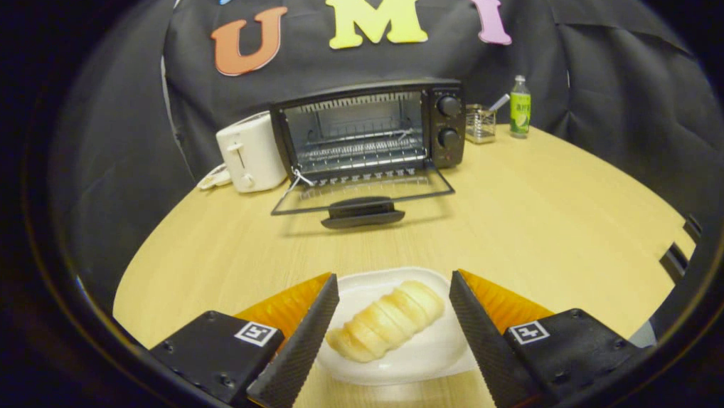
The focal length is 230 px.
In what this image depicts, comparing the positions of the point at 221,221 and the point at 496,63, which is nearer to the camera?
the point at 221,221

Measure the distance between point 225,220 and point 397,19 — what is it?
2.766ft

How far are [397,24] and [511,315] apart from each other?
0.88 m

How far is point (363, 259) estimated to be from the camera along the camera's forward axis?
254 mm

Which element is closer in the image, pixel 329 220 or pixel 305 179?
pixel 329 220

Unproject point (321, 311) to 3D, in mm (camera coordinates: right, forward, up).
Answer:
(-24, 112, -68)

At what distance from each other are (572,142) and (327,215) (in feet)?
3.65

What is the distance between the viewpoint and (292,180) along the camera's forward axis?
0.41 metres

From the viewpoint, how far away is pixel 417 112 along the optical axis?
374 millimetres

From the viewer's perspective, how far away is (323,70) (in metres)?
0.61

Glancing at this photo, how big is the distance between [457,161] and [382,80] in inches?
18.28

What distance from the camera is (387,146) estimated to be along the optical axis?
442 millimetres

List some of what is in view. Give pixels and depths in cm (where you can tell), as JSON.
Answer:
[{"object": "clear holder", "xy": [480, 123]}, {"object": "green bottle", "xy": [520, 107], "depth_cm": 43.8}, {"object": "black toaster oven", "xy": [374, 129], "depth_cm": 52.7}, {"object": "white plate", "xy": [424, 354], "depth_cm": 13.9}, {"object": "pale ridged bread roll", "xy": [385, 321], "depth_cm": 14.8}, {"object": "white pop-up toaster", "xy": [250, 152], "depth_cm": 38.8}]

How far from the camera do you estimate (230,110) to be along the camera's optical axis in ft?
2.13

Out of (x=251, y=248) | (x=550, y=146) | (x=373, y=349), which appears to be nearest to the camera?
(x=373, y=349)

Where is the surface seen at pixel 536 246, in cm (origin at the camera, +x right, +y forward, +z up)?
(19.9, 20.5, -6.3)

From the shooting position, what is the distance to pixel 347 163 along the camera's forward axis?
0.41 metres

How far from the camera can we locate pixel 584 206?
23.0 cm
